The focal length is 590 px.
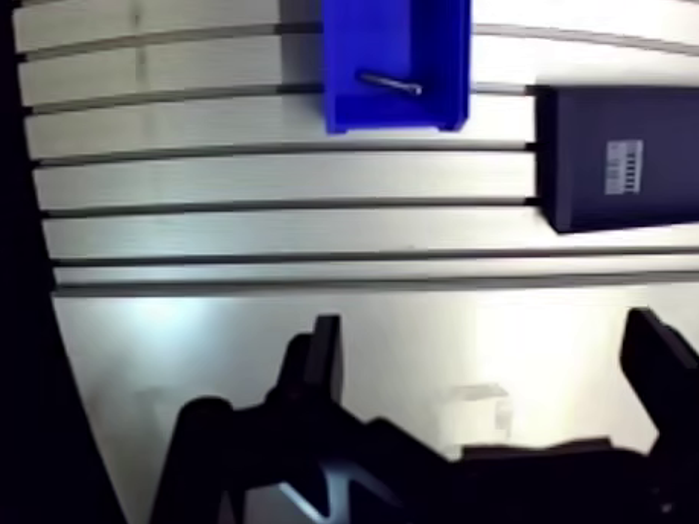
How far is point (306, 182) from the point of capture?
493 mm

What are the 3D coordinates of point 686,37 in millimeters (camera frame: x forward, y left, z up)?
(434, -300, 203)

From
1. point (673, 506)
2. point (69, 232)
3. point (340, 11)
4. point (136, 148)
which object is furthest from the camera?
point (69, 232)

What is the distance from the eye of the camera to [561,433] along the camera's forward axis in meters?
0.60

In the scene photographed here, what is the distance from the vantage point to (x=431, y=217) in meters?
0.51

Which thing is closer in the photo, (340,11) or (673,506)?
(673,506)

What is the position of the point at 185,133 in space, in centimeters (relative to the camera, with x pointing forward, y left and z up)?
(47.5, 14.0, 10.9)

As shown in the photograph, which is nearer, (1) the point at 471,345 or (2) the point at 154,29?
(2) the point at 154,29

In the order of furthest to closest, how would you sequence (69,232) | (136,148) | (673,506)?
(69,232) > (136,148) > (673,506)

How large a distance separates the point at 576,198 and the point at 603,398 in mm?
238

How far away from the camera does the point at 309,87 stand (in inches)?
18.43

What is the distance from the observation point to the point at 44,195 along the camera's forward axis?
495mm

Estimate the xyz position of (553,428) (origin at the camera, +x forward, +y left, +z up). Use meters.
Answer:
(0.597, -0.222, -0.184)

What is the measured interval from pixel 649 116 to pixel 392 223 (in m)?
0.25

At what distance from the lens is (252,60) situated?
1.479 feet

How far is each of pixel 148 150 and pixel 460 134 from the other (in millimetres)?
270

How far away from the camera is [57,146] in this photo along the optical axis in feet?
1.56

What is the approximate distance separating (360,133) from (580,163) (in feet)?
0.64

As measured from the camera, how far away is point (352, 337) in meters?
0.55

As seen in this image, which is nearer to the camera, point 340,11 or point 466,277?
point 340,11

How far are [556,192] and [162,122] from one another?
1.112ft

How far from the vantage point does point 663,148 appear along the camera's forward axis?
1.551 feet

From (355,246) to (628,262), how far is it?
0.27m
